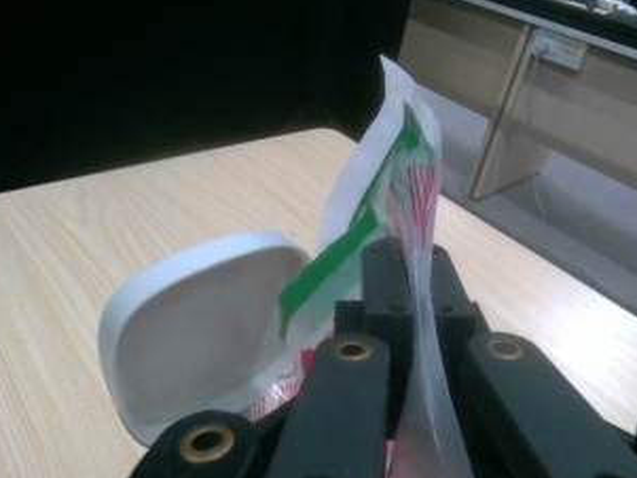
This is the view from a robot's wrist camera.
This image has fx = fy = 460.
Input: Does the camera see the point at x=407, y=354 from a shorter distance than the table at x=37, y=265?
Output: yes
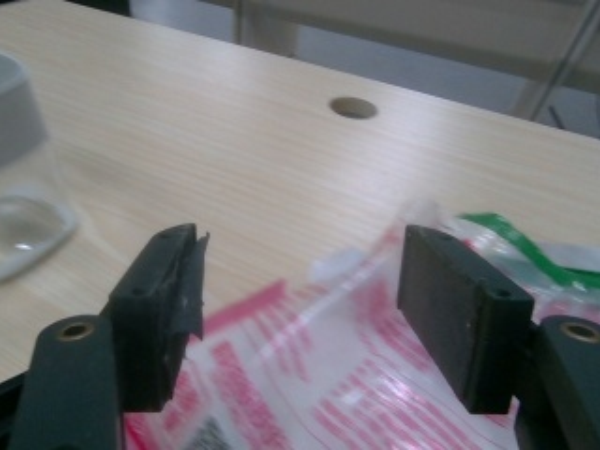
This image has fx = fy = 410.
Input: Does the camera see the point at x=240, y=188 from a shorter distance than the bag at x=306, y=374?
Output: no
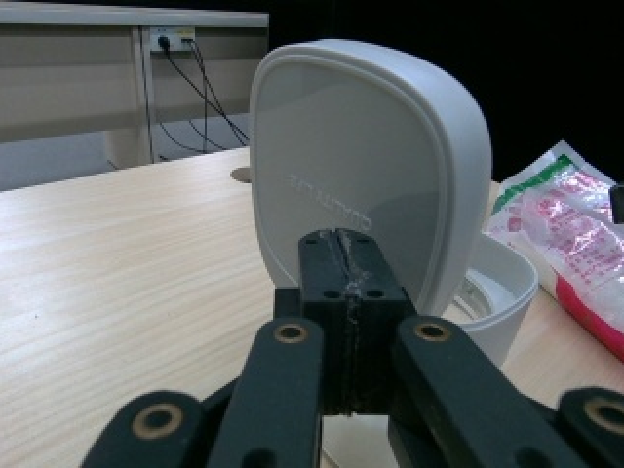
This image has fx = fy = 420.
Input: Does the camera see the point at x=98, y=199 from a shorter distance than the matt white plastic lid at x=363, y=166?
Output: no
